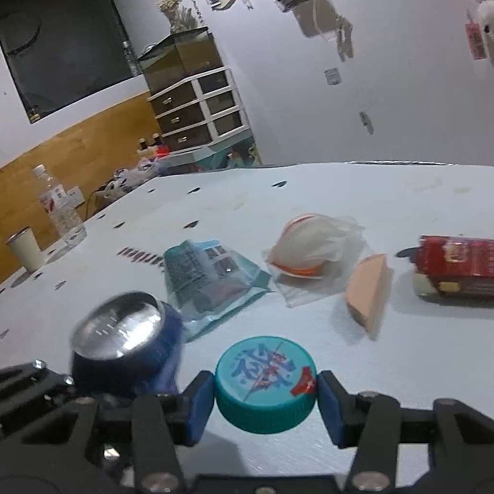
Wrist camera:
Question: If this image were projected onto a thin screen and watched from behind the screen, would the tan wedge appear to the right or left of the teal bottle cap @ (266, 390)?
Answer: left

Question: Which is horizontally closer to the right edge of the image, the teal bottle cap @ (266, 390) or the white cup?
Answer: the teal bottle cap

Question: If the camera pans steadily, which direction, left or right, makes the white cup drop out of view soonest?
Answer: right

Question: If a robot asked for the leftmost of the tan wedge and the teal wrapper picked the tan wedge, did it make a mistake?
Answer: yes

